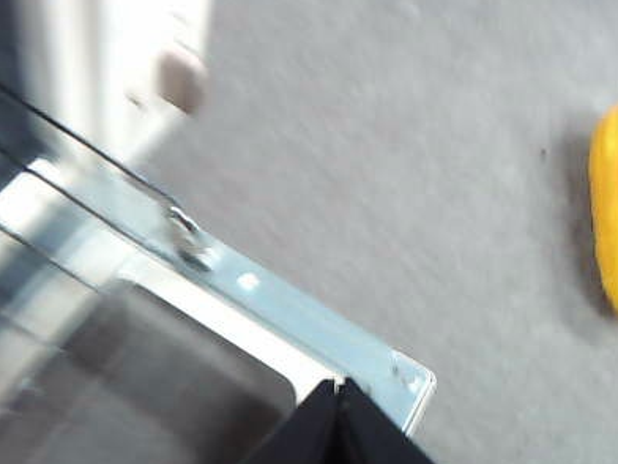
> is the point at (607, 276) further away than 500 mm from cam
no
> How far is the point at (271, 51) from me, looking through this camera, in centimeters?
41.1 cm
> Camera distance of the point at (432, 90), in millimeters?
429 mm
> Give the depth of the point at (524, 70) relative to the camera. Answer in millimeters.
457 mm
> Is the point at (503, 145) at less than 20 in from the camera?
yes
